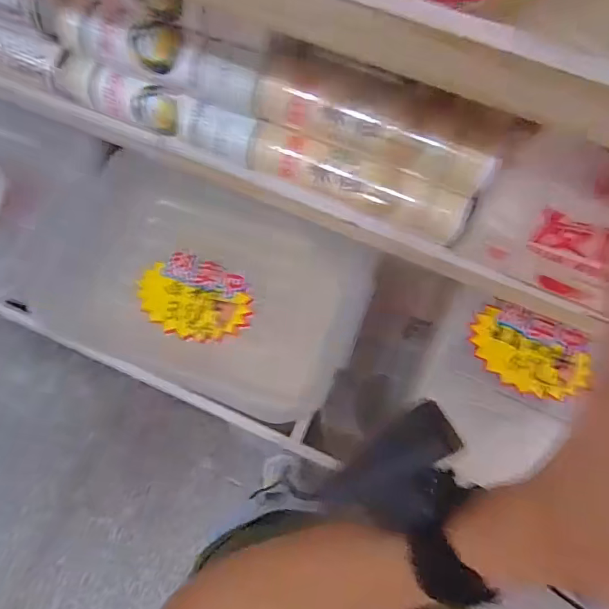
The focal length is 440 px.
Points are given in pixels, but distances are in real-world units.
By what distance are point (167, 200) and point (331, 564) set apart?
54.4cm

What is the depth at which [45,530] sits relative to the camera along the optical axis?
131.2cm

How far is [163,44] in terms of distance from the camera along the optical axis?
0.467 meters

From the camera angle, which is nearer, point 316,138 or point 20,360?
point 316,138

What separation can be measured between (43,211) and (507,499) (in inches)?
26.80

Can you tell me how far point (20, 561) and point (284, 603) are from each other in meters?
1.388

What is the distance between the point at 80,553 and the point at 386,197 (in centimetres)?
139.6

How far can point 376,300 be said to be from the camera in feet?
2.756

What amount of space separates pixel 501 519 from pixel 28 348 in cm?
179.8

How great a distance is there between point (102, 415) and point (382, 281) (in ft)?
4.158

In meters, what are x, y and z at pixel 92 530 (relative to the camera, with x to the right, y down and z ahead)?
(-0.633, 0.675, 1.314)

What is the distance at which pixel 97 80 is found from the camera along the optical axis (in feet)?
1.751

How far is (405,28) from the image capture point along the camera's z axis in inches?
10.15

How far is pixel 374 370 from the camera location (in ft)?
2.796

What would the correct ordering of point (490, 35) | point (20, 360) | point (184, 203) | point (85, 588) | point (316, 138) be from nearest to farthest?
point (490, 35), point (316, 138), point (184, 203), point (85, 588), point (20, 360)

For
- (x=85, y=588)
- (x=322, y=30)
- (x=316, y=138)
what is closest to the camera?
(x=322, y=30)

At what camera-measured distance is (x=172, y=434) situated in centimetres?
139.8

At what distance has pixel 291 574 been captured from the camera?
0.289m

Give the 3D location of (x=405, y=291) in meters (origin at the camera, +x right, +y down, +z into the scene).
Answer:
(0.188, -0.025, 0.824)

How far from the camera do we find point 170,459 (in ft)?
4.576

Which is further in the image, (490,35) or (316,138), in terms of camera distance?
(316,138)

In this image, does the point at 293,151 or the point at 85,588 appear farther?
the point at 85,588

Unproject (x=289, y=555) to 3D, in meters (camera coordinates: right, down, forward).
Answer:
(-0.010, 0.168, 0.296)
